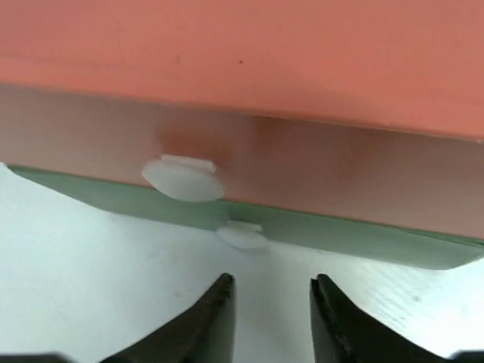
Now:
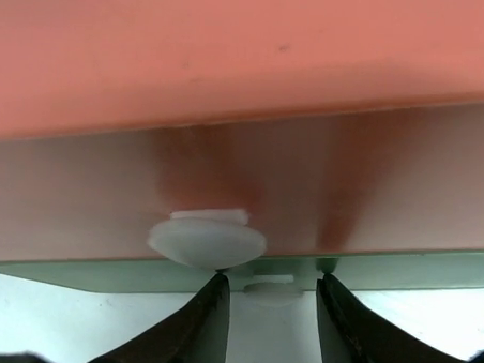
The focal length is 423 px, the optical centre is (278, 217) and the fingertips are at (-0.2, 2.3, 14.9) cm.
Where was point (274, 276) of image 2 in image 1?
[245, 223]
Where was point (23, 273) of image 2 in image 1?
[46, 182]
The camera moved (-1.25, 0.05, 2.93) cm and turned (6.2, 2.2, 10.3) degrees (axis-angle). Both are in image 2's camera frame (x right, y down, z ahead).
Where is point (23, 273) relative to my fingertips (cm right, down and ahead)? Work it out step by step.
Same point in image 1: (46, 182)
Lens distortion: too large to triangulate
Depth by eye ≈ 13.8 cm
Right of the camera = (x - centre x) * depth / focal length = (23 - 278) * 13.8 / 423 = -8.3 cm
Down from the camera = (y - centre y) * depth / focal length = (273 - 217) * 13.8 / 423 = 1.8 cm
From the fingertips = (right, down, depth) - fingertips = (-8.3, 1.8, 13.8) - (-0.2, 2.3, 14.9) = (-8.1, -0.5, -1.1) cm
Between the fingers? no
